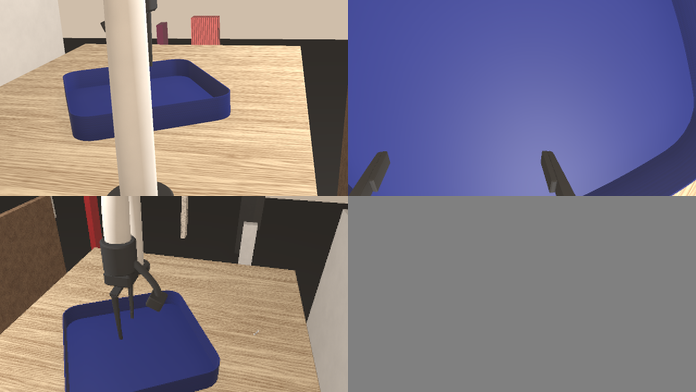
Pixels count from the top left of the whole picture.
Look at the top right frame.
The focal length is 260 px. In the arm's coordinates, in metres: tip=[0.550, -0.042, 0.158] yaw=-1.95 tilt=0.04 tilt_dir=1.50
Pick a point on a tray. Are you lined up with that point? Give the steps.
Tray: at (475, 74)
Spot straight below the gripper: (474, 92)
Offset right in the picture ≈ 0.002 m
Offset up in the picture ≈ 0.012 m
Picture right, in the arm's axes = (cos(yaw), sin(yaw)) = (cos(-1.95), sin(-1.95)) = (-0.370, -0.929)
Picture up, in the arm's axes = (-sin(yaw), cos(yaw)) = (0.929, -0.370)
Move = offset right · picture right + offset up · picture up = 0.002 · (-0.370, -0.929) + 0.012 · (0.929, -0.370) = (0.010, -0.006) m
Goal = tip + move = (0.550, -0.042) + (0.010, -0.006) = (0.560, -0.048) m
Distance to move = √(0.010² + (-0.006)²) = 0.012 m
Lined up (within 0.02 m)? 0.012 < 0.02, so yes
